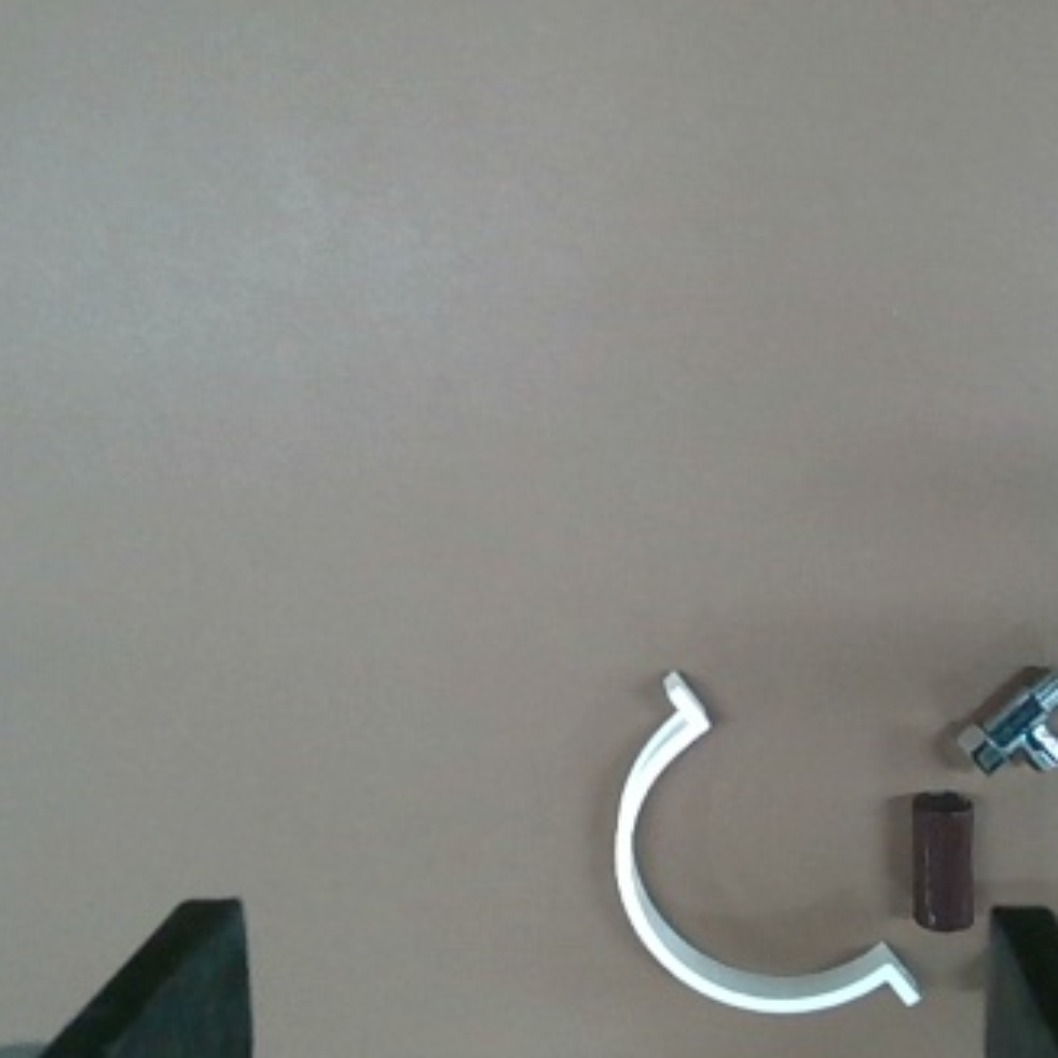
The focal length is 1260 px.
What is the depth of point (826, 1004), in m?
0.61
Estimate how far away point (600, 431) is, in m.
0.60
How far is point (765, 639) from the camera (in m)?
0.61
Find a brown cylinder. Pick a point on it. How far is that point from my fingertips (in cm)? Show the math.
Where the fingertips would meet: at (617, 976), depth ≈ 16.4 cm
Brown cylinder: at (939, 813), depth ≈ 59.9 cm
Ahead = object depth - fingertip depth = 59.9 - 16.4 = 43.5 cm
Right of the fingertips ≈ 12.7 cm
Down from the fingertips ≈ 8.7 cm
Distance = √(ahead² + right² + down²) = √(43.5² + 12.7² + 8.7²) = 46.1 cm
